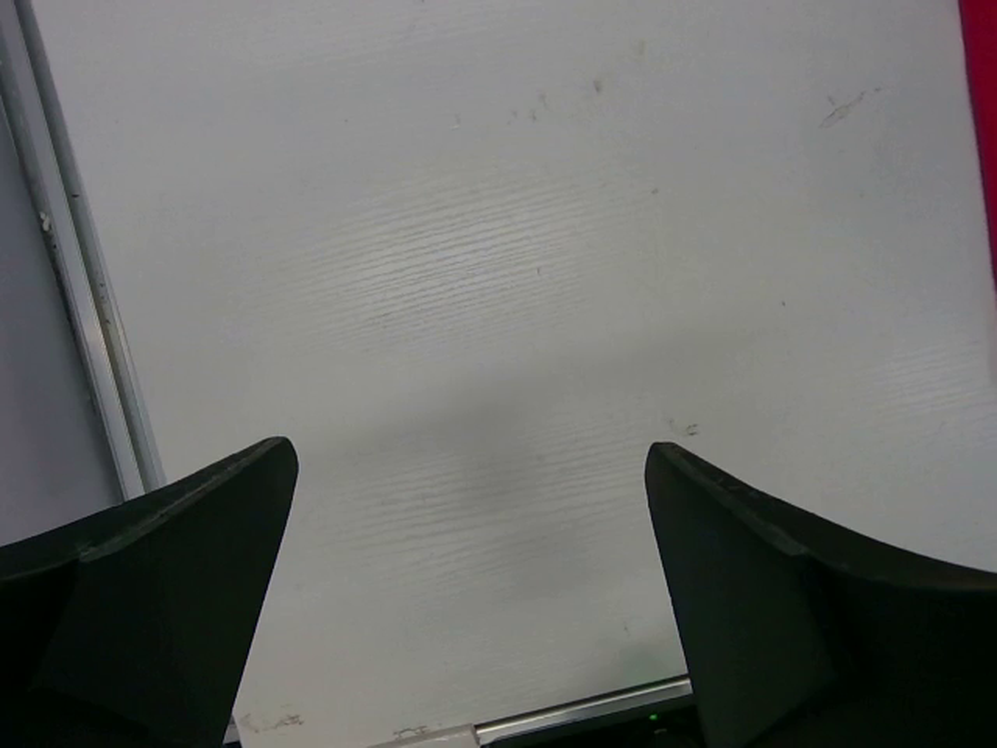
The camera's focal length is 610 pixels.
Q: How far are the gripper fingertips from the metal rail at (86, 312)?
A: 28.5 centimetres.
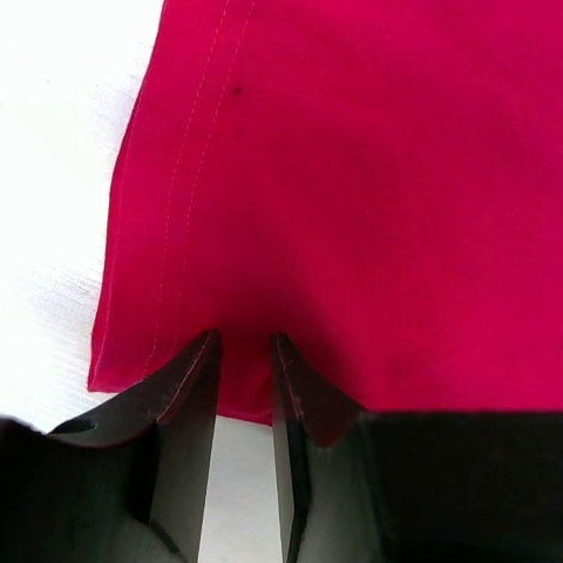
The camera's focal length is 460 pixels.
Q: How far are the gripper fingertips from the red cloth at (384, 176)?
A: 6.7 centimetres.
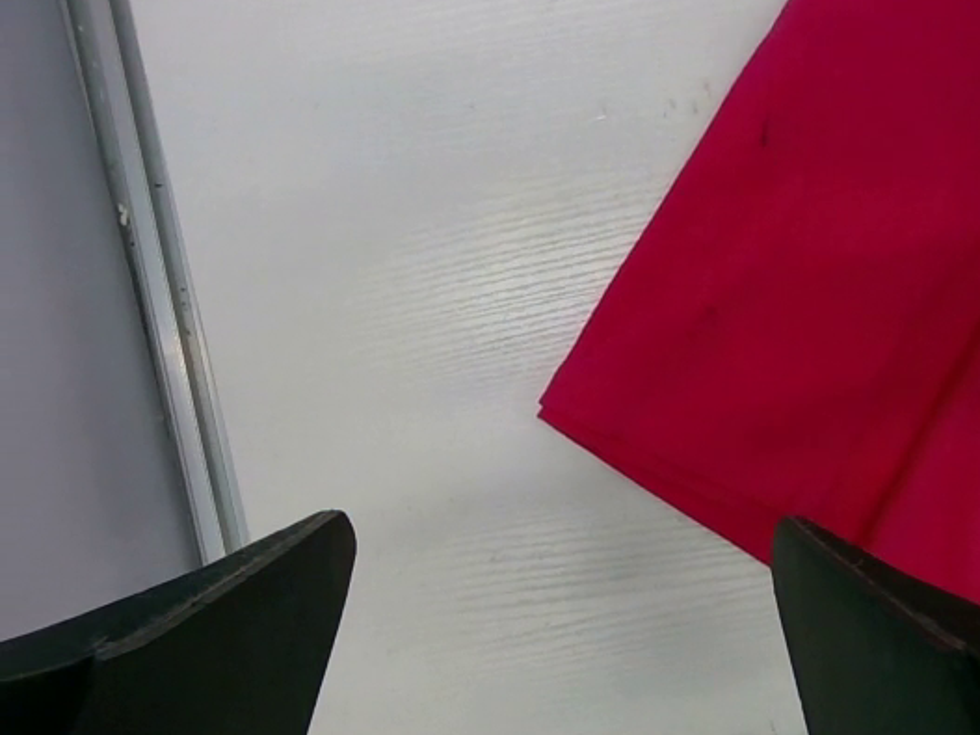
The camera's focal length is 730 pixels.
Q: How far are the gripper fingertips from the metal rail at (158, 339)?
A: 29.4 centimetres.
